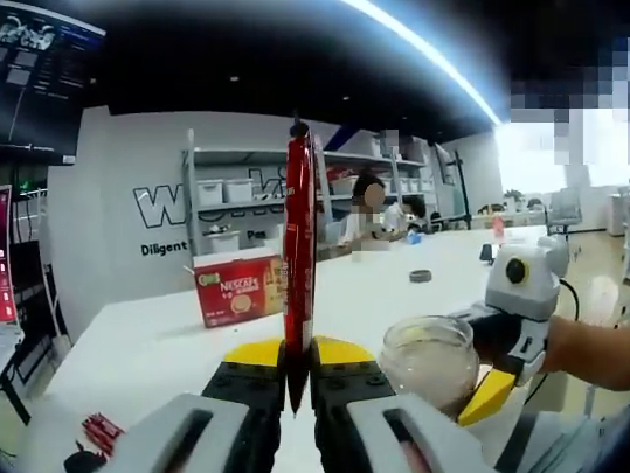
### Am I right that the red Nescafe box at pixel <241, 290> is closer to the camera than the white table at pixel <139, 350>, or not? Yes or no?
no

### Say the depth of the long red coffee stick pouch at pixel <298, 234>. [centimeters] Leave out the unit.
10.3

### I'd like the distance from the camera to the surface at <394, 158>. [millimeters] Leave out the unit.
3697

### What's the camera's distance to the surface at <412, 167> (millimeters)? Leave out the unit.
4358

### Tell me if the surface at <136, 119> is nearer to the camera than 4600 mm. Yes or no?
yes

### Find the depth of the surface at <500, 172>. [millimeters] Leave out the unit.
4123

